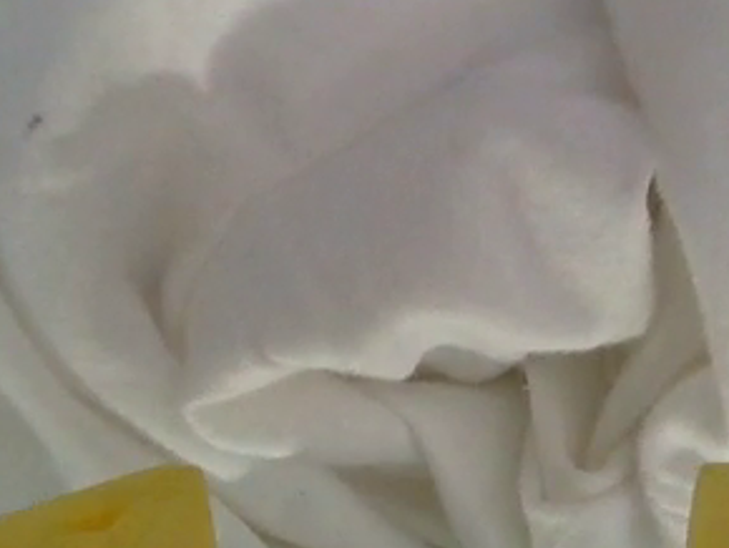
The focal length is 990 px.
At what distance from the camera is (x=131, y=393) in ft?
0.44

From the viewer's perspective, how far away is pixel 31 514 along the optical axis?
8.6 centimetres

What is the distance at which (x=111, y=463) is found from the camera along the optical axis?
0.13 m

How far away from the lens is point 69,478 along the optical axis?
5.15 inches

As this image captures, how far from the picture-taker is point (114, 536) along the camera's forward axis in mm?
81
